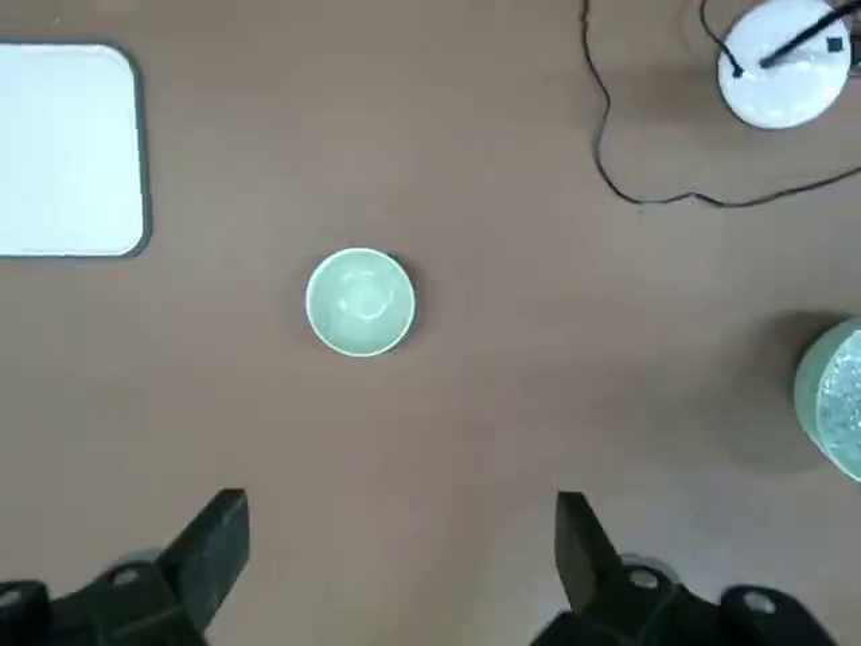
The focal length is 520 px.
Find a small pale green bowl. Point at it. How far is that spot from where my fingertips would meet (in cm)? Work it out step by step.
Where the fingertips would meet: pixel (405, 499), depth: about 15.6 cm
Small pale green bowl: pixel (359, 303), depth: about 62.5 cm
Ahead = object depth - fingertip depth = 62.5 - 15.6 = 46.9 cm
Right of the fingertips: about -7.9 cm
Down from the fingertips: about -8.3 cm
Straight-line distance = sqrt(ahead^2 + right^2 + down^2) = sqrt(46.9^2 + (-7.9)^2 + (-8.3)^2) = 48.3 cm
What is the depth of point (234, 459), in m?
0.67
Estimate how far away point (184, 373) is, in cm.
65.2
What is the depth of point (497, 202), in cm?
61.6
